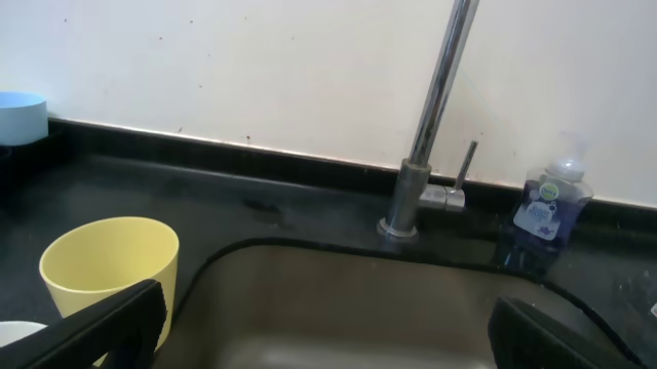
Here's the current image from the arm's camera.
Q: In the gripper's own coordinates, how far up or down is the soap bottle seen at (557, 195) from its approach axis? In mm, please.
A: For the arm to point straight at the soap bottle seen at (557, 195), its up/down shift in the end effector's frame is 134 millimetres down.
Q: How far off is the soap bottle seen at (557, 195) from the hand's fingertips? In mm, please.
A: 443 millimetres from the fingertips.
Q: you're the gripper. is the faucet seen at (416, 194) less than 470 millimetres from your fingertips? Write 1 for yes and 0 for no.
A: 1
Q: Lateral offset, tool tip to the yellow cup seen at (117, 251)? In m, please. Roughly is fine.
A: Roughly 0.16 metres left for the yellow cup seen at (117, 251).
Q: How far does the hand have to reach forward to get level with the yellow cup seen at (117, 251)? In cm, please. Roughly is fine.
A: Around 12 centimetres to go.
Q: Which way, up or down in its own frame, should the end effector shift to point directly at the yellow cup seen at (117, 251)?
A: For pointing at the yellow cup seen at (117, 251), the required vertical shift in the gripper's frame is down.
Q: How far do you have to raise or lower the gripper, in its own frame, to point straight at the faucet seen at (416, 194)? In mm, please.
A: The up/down offset of the faucet seen at (416, 194) from the tool axis, in the tool frame, is 122 millimetres down.
